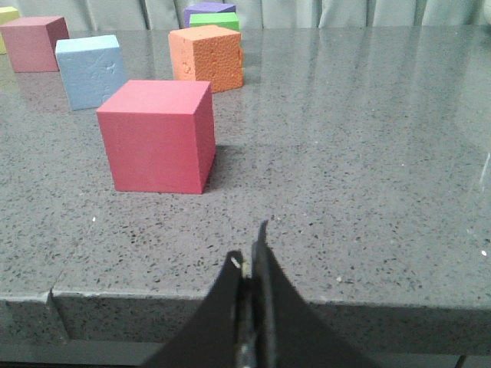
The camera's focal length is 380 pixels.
If a robot misplaced the blue block at x=90, y=65 onto the smoother block at x=207, y=51's location, which direction in the image fixes it, left or right?
Answer: left
In a 1x2 grid whose cells are indexed by decreasing x, which cell contains the blue block at x=90, y=65, column 1 or column 0?
Answer: column 1
Ignoring the half of the frame that the large red cube at x=156, y=123 is missing from, which half remains to look at, left or right?
Answer: left
If I draw an arrow from the gripper to the large red cube at x=156, y=123, does it point right or left?
Answer: left
Trimming the picture strip by strip from its top, does the large red cube at x=156, y=123 survive longer than the blue block at x=90, y=65?
Answer: yes
